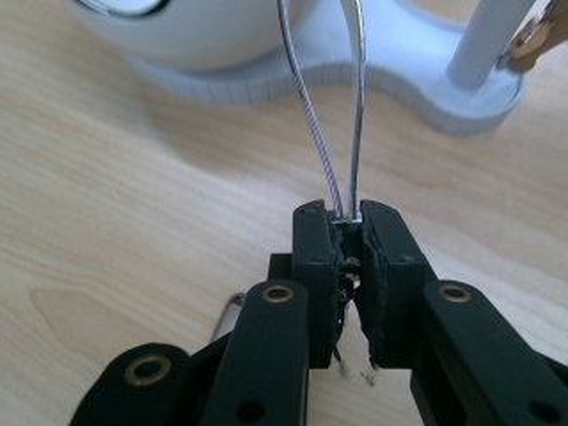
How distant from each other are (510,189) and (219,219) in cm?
14.3

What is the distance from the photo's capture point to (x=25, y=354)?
174 mm

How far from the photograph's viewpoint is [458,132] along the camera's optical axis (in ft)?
0.630

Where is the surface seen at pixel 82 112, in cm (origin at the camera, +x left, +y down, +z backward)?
(10.8, -5.4, -21.5)

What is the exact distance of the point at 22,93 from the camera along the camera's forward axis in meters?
0.222

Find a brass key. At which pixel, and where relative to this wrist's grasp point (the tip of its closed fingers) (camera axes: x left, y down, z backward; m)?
(549,31), offset (-0.094, -0.083, -0.041)

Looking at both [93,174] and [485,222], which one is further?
[93,174]

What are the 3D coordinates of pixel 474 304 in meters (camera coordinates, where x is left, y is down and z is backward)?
(-0.035, 0.017, -0.067)

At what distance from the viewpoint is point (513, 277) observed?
16.8 centimetres

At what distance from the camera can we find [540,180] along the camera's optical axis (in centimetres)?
18.3

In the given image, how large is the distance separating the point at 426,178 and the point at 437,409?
5.45 inches

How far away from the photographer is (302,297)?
7.1cm

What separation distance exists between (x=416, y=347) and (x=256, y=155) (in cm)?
14.0

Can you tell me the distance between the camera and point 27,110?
218 mm

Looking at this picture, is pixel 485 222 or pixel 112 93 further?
pixel 112 93

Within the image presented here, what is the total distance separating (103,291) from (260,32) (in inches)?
5.21

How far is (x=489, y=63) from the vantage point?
0.171 meters

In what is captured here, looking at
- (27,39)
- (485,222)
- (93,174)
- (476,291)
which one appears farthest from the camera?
(27,39)
